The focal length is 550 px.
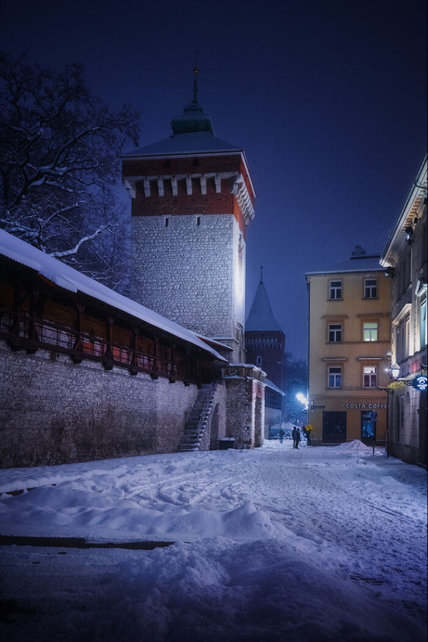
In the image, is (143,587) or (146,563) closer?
(143,587)

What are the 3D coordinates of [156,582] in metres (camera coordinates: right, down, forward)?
(-0.39, 1.79, 3.78)

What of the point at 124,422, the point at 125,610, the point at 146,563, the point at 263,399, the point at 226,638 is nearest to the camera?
the point at 226,638

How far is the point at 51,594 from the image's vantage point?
12.7 feet

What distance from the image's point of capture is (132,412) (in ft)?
62.8

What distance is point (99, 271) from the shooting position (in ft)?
93.8

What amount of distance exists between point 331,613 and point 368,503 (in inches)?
262

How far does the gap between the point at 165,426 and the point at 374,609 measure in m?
20.3

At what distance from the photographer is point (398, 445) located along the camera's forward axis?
1758cm

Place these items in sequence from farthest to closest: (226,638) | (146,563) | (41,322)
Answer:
(41,322) > (146,563) > (226,638)

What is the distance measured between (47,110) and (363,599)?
69.7 feet

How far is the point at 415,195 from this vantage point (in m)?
2.08

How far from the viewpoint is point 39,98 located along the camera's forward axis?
2031 centimetres

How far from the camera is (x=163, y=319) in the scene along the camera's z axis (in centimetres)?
2667

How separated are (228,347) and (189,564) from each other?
30.5 metres

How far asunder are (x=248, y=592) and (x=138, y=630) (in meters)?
0.86

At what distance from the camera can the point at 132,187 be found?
3856 cm

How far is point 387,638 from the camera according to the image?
2369 millimetres

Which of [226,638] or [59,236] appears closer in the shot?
[226,638]

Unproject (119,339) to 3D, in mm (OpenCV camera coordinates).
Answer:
(-3630, 704, 21141)

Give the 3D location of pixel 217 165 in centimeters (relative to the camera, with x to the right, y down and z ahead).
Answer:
(24, -1046, 3722)

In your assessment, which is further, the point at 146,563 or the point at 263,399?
the point at 263,399

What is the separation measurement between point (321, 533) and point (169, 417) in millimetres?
17699
